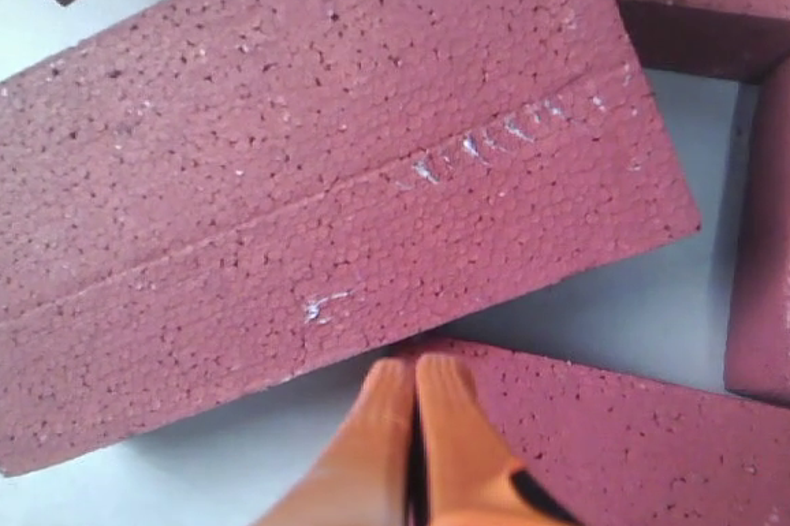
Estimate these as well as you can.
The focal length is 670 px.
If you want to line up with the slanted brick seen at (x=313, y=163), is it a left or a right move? Left.
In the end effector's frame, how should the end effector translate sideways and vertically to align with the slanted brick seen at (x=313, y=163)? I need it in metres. Left by 0.029 m, up by 0.022 m.
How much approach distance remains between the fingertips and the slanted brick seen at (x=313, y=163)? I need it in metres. 0.087 m.
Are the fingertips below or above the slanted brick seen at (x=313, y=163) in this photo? Below.
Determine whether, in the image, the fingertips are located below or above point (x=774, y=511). Above.
